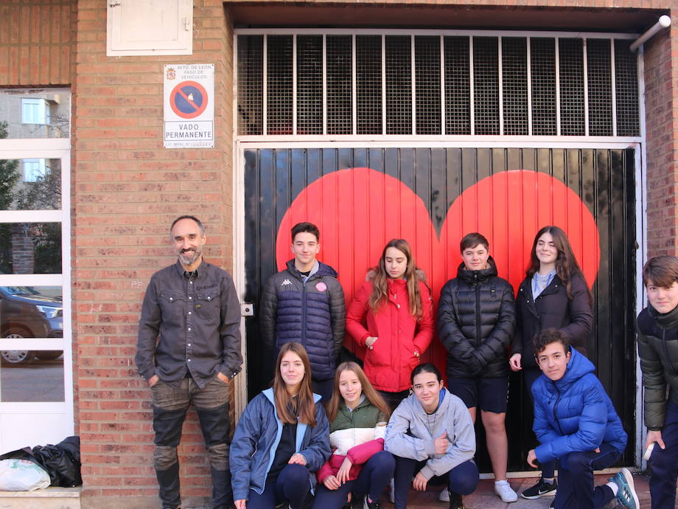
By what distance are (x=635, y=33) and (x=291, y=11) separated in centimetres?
260

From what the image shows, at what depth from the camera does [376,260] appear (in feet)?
17.0

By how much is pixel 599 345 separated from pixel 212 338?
2856mm

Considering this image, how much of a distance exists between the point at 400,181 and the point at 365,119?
1.74 feet

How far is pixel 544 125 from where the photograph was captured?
527 centimetres

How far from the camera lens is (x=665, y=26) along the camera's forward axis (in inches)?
191

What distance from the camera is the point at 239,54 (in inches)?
210

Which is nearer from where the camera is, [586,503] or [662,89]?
[586,503]

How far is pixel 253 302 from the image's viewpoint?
5176 millimetres

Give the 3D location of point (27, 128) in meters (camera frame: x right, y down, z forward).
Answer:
(-2.24, -0.90, 5.29)

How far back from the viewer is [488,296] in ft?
15.4

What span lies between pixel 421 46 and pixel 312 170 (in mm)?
1249

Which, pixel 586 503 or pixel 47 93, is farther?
pixel 47 93

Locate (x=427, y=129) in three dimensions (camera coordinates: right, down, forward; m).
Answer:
(0.66, -0.93, 5.26)

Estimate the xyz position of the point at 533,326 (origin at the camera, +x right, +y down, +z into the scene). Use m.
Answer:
(1.33, 0.49, 4.69)

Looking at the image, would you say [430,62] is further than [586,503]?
Yes

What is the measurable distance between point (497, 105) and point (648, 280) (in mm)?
2218

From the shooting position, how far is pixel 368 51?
5328 millimetres

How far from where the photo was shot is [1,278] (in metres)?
5.20

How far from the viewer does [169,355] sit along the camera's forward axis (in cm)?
436

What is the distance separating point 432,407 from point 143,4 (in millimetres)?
3301
